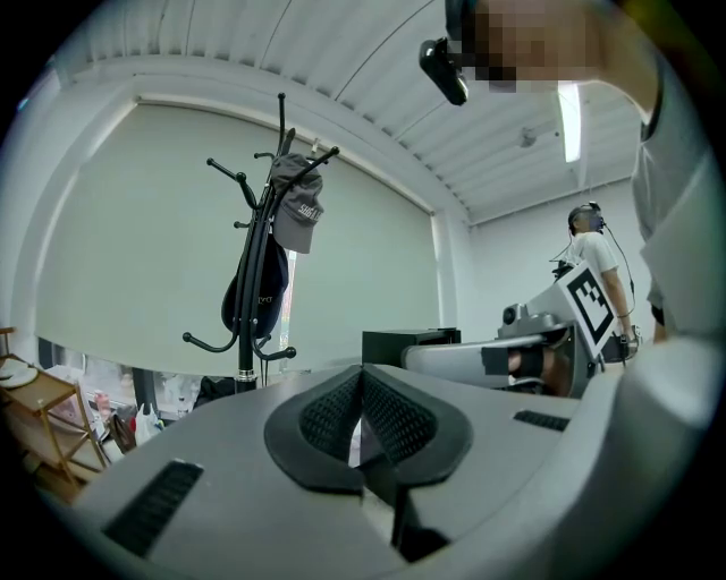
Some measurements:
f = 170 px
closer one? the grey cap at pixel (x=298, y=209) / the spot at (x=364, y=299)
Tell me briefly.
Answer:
The grey cap at pixel (x=298, y=209) is the nearer one.
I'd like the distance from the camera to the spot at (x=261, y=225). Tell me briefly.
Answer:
That's 0.37 meters.
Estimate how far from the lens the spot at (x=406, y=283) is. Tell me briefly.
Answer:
About 1.71 meters.
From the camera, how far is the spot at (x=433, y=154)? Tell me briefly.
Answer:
Its depth is about 1.68 meters.
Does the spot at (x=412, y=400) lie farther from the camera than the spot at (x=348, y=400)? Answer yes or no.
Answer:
no
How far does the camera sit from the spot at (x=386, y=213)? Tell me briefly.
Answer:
Looks like 1.70 meters.
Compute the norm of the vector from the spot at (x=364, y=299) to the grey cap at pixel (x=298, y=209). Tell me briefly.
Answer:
approx 1.01 meters
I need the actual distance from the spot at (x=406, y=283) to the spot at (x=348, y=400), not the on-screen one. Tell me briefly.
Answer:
Best guess: 1.68 meters.
